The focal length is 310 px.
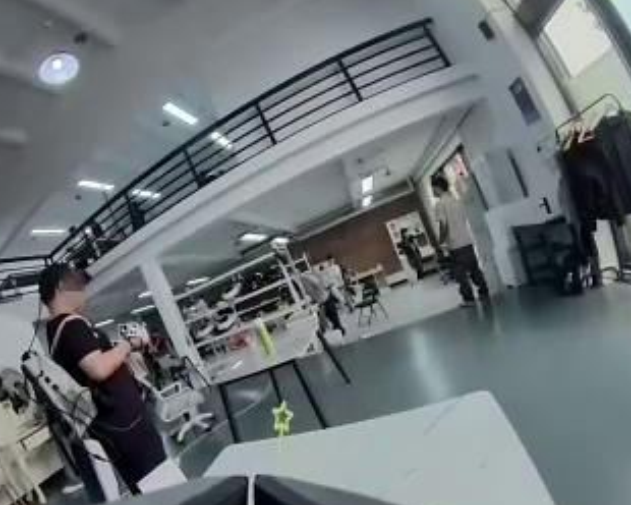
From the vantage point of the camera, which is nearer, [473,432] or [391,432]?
[473,432]

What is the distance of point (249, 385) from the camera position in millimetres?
3801

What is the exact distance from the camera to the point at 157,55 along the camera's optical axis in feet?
15.182

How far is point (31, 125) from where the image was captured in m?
4.504

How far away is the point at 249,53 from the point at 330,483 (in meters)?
5.439

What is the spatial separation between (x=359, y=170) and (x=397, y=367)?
381.2cm

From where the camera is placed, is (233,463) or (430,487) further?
(233,463)

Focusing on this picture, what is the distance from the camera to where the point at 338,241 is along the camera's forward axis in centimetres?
664.3

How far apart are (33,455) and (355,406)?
3.591 meters

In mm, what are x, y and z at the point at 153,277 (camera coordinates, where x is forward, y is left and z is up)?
(4577, 2608, -330)

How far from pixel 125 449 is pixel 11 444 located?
2520 mm

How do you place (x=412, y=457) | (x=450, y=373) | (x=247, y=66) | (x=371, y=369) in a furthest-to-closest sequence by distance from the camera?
(x=247, y=66)
(x=371, y=369)
(x=450, y=373)
(x=412, y=457)

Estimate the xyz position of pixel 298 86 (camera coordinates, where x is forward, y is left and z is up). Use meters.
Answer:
(4.379, 0.185, 2.381)

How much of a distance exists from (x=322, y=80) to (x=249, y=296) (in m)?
3.203

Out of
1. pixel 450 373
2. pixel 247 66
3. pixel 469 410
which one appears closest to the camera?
pixel 469 410

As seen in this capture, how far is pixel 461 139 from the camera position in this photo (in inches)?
198.22

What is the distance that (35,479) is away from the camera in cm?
187.6

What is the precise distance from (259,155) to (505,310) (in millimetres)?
3519

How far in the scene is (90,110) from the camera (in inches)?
190.11

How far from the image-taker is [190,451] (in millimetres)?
2356

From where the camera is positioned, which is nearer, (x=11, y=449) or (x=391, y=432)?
(x=391, y=432)

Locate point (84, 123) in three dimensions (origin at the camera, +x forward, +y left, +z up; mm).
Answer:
(4915, 4206, 2731)

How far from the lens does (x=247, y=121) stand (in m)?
4.454
